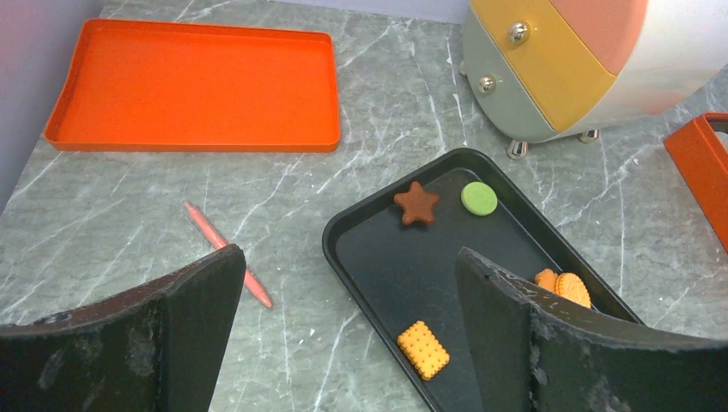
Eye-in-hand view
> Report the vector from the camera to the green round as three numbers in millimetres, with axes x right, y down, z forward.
(139, -13, 446)
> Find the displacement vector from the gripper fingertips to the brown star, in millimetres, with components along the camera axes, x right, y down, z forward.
(66, -26, 270)
